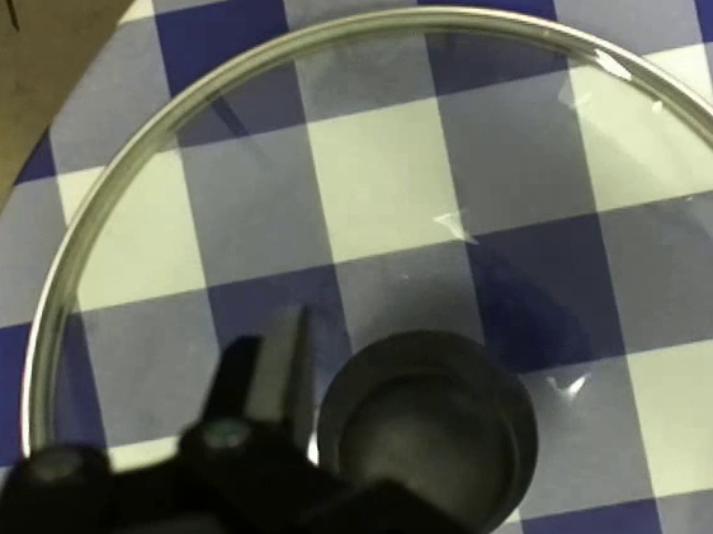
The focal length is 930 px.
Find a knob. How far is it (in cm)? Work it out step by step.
Position in the image: (434, 411)
Endpoints: (333, 379), (536, 461)
Size in the image = sqrt((536 - 333)^2 + (461 - 379)^2) = 219 px
True size: about 5.8 cm
Depth = focal length * true size / size in the image = 930 * 5.8 / 219 = 24.6 cm
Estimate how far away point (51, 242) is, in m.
0.296
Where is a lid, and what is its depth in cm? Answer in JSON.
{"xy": [388, 171], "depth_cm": 28.6}
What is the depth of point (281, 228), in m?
0.289
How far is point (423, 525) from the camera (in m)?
0.093
